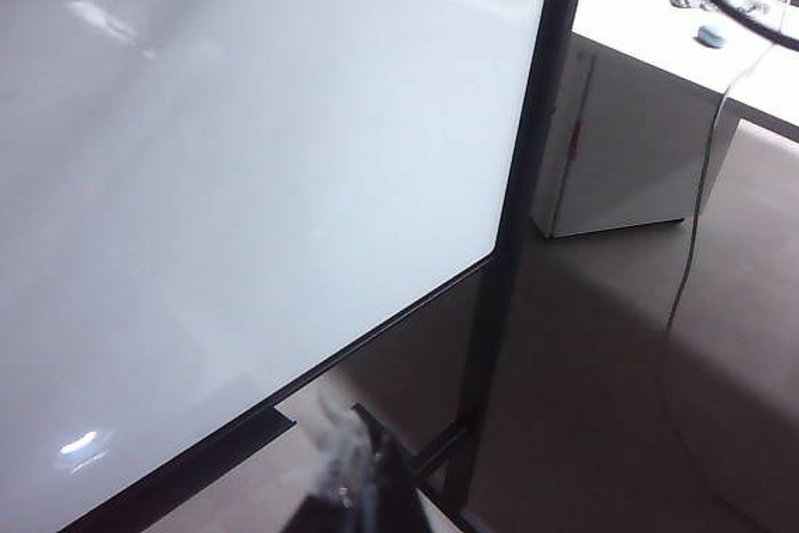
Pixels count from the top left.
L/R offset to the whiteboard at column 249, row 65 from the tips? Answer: Seen from the wrist camera, the whiteboard at column 249, row 65 is offset from the fingertips by 10.8 cm left.
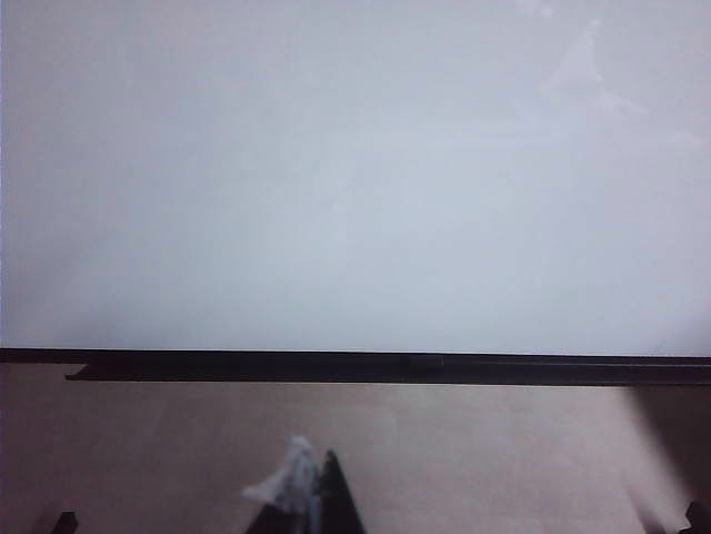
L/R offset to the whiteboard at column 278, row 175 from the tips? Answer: Seen from the wrist camera, the whiteboard at column 278, row 175 is offset from the fingertips by 6.2 cm left.
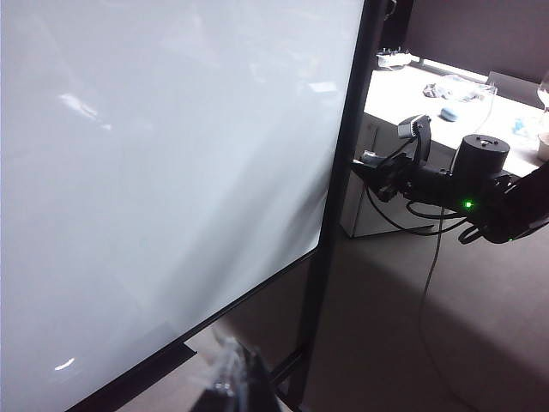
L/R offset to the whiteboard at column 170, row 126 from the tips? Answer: Seen from the wrist camera, the whiteboard at column 170, row 126 is offset from the fingertips by 10.8 cm left.
